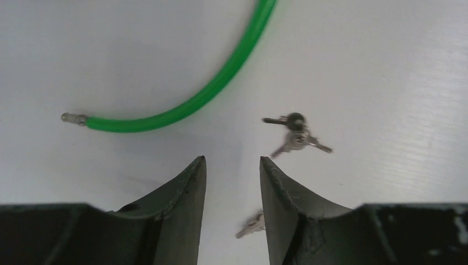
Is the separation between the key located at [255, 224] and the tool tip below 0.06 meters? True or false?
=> false
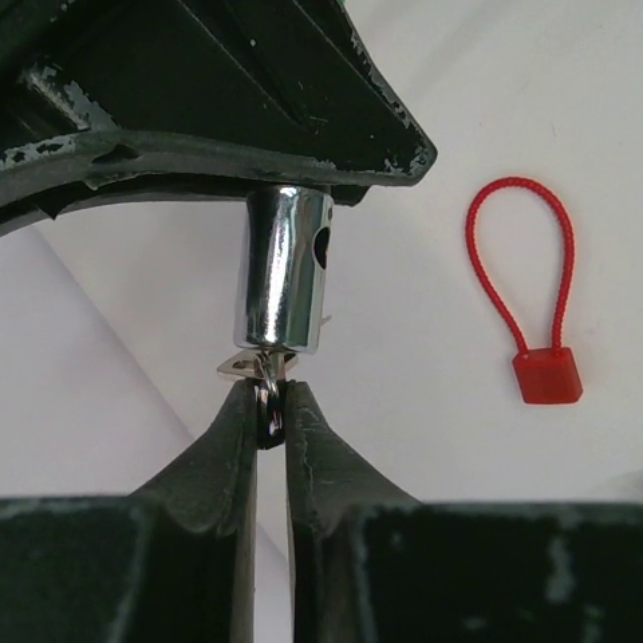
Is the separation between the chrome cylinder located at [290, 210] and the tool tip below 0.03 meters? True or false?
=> false
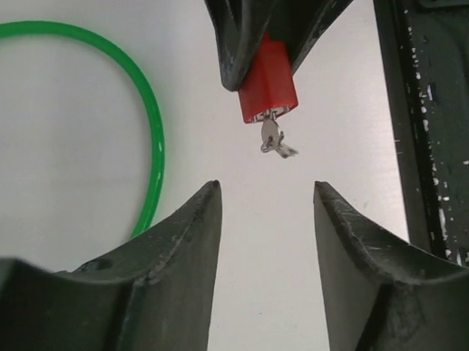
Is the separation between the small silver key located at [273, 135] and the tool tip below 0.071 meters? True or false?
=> true
